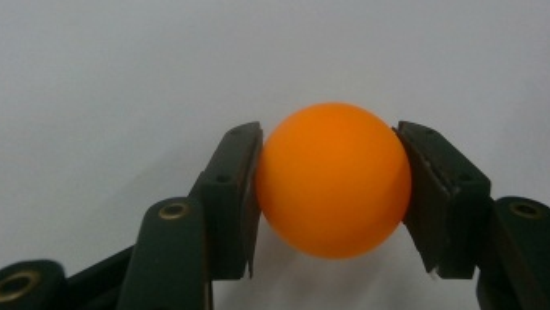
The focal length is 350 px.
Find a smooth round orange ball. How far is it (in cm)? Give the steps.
Position in the image: (334, 173)
Edges: (279, 125), (388, 235)
Size in the image = √((388 − 279)² + (235 − 125)²) = 155 px
Actual size ≈ 3.6 cm
Depth = focal length × actual size ÷ size in the image = 350 × 3.6 ÷ 155 = 8.1 cm
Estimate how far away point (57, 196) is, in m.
0.119
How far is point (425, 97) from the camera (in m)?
0.165
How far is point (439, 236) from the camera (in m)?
0.073
